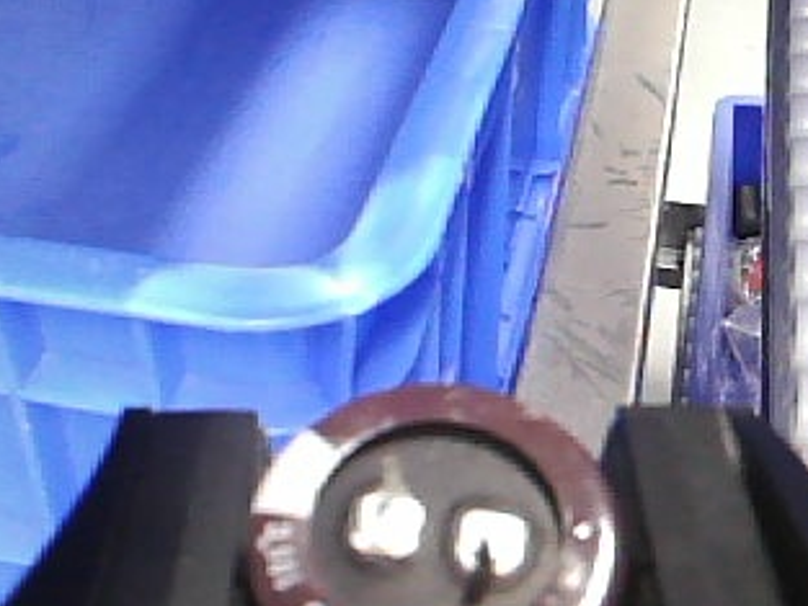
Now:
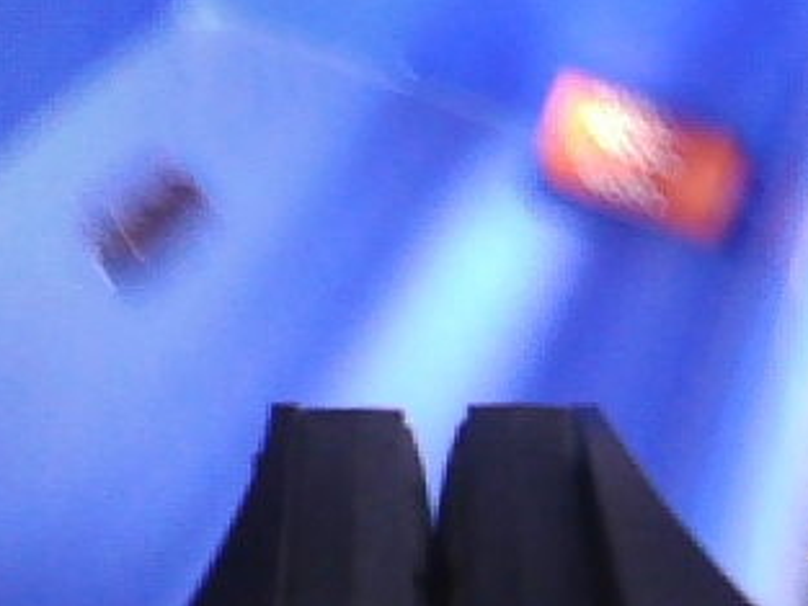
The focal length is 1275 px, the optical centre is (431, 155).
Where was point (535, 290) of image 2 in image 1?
[368, 93]
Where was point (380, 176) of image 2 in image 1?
[208, 35]
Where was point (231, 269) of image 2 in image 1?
[73, 126]
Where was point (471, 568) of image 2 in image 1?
on the gripper
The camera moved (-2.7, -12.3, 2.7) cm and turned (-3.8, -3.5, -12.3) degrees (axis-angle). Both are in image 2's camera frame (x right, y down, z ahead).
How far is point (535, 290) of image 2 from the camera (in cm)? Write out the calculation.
Match in image 1: (368, 93)
Lens distortion: small
With the camera's turn undone = (368, 93) rotated by (3.8, 3.5, 12.3) degrees = (469, 5)
Parallax in y = 5 - 290 = -285 px
Pixels from centre = 5 - 155 = -150 px
Depth = (focal length × move down - pixels from centre × move ahead) / parallax = (1275 × (-12.3) - (-150) × 2.7) / (-285) = (-15682.5 - (-405)) / (-285) = -15277.5 / (-285) = 53.6 cm
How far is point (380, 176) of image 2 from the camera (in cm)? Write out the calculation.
Match in image 1: (208, 35)
Lens distortion: small
With the camera's turn undone = (208, 35) rotated by (3.8, 3.5, 12.3) degrees = (325, -86)
Parallax in y = -86 - 176 = -262 px
Pixels from centre = -86 - 155 = -241 px
Depth = (focal length × move down - pixels from centre × move ahead) / parallax = (1275 × (-12.3) - (-241) × 2.7) / (-262) = (-15682.5 - (-650.7)) / (-262) = -15031.8 / (-262) = 57.4 cm
